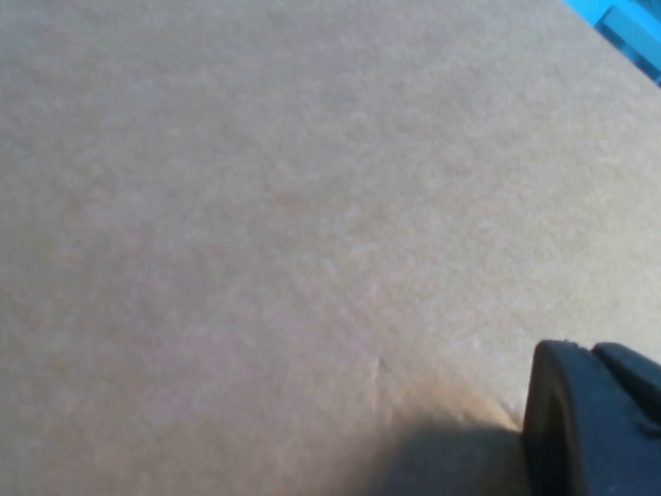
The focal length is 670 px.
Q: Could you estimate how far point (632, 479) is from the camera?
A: about 0.065 m
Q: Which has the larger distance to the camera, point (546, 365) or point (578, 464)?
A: point (546, 365)
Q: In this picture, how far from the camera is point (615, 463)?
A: about 0.070 m
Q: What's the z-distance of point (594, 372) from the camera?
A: about 0.102 m
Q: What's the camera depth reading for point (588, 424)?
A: about 0.082 m
